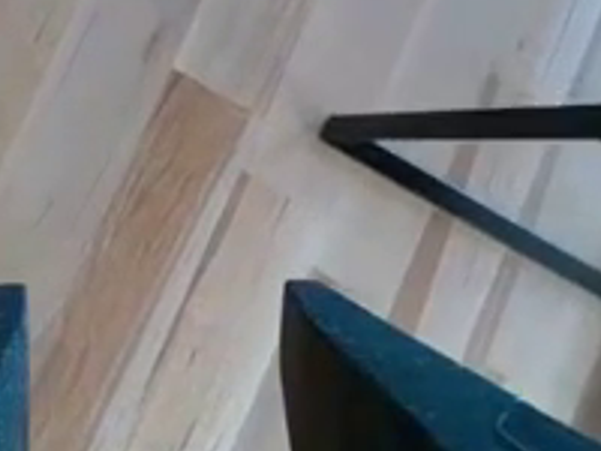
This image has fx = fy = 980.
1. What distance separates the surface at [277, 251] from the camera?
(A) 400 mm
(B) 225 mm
(A) 400 mm
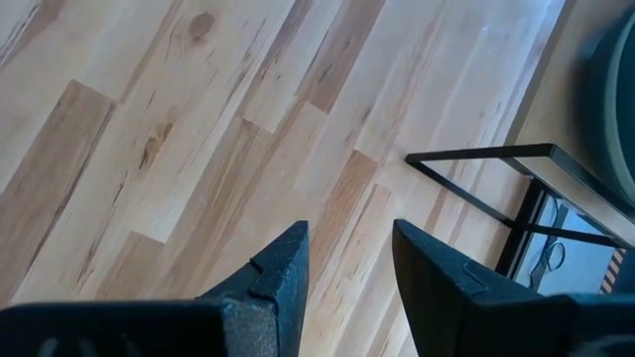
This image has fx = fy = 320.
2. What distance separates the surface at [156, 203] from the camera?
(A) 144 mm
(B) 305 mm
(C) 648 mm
(B) 305 mm
